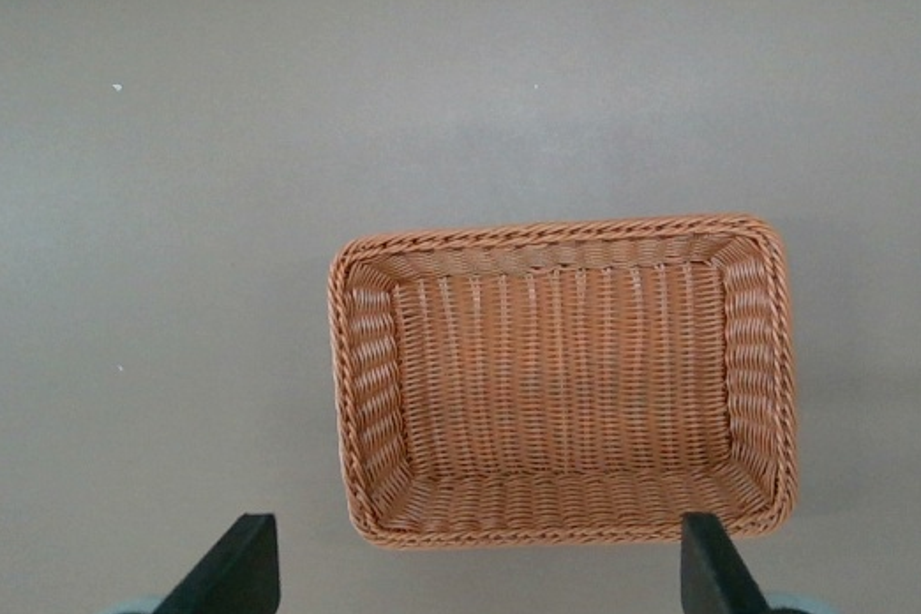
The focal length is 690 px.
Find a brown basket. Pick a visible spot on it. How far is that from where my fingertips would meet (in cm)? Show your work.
Where the fingertips would meet: pixel (481, 529), depth ≈ 16.4 cm
Brown basket: pixel (572, 381), depth ≈ 57.7 cm
Forward = object depth - fingertip depth = 57.7 - 16.4 = 41.3 cm
Right of the fingertips ≈ 5.1 cm
Down from the fingertips ≈ 3.2 cm
Straight-line distance = √(forward² + right² + down²) = √(41.3² + 5.1² + 3.2²) = 41.7 cm
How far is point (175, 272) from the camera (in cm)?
59.7
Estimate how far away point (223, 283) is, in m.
0.595
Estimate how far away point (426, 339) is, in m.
0.581
